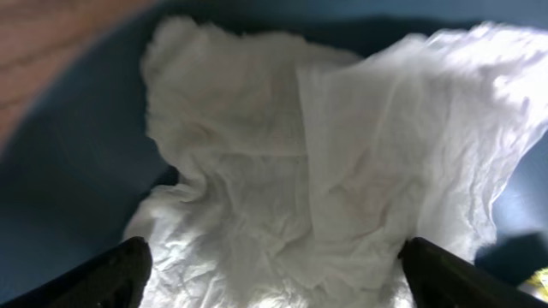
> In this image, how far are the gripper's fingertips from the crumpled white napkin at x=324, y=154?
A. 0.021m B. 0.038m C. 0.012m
B
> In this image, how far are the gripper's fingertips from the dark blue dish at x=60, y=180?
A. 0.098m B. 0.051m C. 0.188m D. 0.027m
A
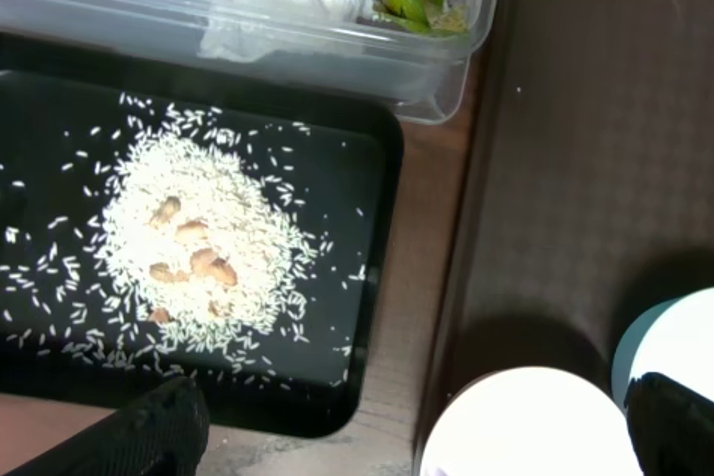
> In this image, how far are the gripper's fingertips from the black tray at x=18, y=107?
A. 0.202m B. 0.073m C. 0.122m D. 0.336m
D
